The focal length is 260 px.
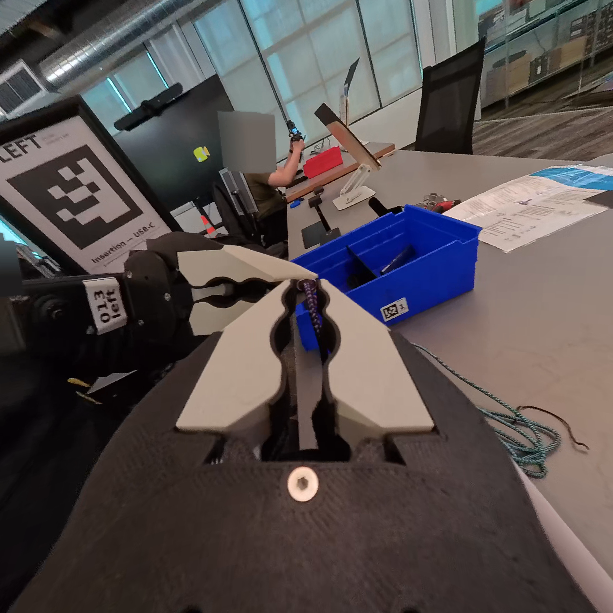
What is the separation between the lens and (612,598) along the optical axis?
0.520 feet

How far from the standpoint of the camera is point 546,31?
3581 millimetres

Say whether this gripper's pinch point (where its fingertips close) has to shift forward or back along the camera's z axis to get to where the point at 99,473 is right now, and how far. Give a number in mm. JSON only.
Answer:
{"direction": "back", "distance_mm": 98}

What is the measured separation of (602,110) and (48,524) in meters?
4.227

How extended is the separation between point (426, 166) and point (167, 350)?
3.811 ft

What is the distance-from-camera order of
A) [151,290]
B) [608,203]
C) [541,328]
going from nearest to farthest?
1. [151,290]
2. [541,328]
3. [608,203]

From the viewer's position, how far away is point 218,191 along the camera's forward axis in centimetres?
207.0

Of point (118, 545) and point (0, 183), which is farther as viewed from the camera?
point (0, 183)

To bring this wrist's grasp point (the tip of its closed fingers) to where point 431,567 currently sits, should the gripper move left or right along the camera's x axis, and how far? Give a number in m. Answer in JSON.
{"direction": "right", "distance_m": 0.019}

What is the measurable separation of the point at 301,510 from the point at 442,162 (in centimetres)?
127.1

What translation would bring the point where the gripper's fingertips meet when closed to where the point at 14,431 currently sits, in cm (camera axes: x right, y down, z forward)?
(-29.0, 13.8, 10.3)

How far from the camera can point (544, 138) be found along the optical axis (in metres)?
2.479

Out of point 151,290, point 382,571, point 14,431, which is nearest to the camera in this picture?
point 382,571

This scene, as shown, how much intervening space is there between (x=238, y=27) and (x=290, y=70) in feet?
2.802

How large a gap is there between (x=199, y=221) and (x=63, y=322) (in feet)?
15.853

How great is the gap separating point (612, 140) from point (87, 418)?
3.337 meters

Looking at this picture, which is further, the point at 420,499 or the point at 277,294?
the point at 277,294

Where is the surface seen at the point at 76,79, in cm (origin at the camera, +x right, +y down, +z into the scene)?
(-306.3, -302.1, 342.9)

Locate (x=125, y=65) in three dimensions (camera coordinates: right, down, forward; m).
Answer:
(-2.649, -3.524, 3.767)

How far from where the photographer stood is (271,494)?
0.048 metres

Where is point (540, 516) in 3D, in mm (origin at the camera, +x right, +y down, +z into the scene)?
(178, 160, 195)

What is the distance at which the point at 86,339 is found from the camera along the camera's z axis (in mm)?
172

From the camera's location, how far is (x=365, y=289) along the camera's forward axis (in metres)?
0.359

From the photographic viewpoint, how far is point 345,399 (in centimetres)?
7.0

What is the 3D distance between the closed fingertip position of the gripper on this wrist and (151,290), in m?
0.128

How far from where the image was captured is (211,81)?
2.860 meters

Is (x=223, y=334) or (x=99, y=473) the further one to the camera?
(x=223, y=334)
